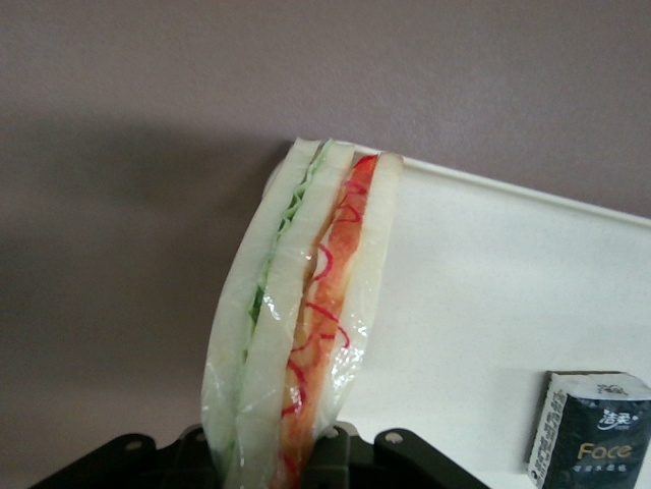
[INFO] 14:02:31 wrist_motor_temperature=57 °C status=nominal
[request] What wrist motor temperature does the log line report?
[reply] The log line reports a wrist motor temperature of 57 °C.
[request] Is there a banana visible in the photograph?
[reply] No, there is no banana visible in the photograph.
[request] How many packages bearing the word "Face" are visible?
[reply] One package.
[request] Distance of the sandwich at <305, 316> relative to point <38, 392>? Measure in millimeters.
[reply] 202 mm
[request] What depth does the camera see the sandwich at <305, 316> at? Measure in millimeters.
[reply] 113 mm
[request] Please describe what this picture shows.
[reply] A black gripper holds a wrapped sandwich with green and red fillings beside a white tray, on which a small dark package labelled "Face" rests.
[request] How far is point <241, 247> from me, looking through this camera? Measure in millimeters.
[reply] 126 mm
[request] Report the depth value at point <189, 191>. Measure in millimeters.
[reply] 199 mm
